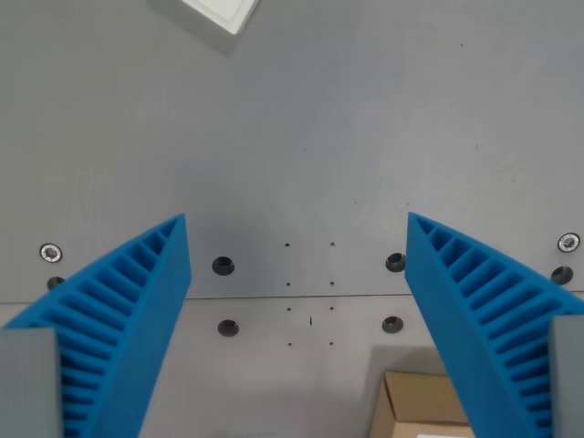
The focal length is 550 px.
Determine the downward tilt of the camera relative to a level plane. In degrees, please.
65 degrees.
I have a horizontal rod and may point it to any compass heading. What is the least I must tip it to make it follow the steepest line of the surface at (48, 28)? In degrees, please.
0 degrees.
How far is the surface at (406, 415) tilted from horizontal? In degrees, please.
88 degrees.
